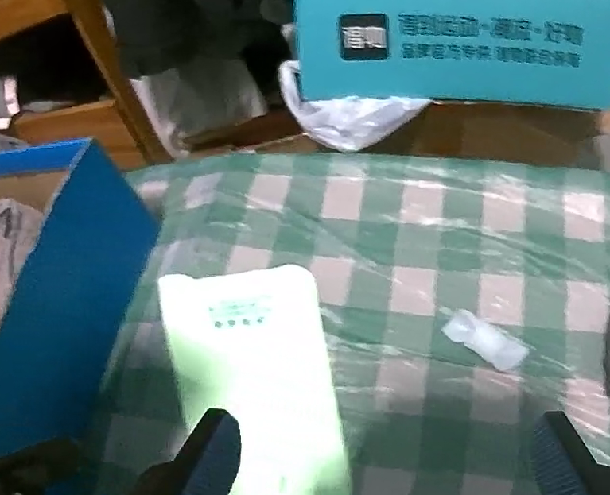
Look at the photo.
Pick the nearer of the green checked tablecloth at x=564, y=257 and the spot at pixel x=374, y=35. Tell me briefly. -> The green checked tablecloth at x=564, y=257 is closer.
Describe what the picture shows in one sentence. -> A gripper's dark fingers reach over a checked cloth under clear plastic, with a pale flat item and a small translucent piece lying on it and boxes around the edges.
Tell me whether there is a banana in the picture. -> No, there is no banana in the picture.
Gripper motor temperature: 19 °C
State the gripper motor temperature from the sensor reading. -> The gripper motor temperature is 19 °C.
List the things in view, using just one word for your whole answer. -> Boxes
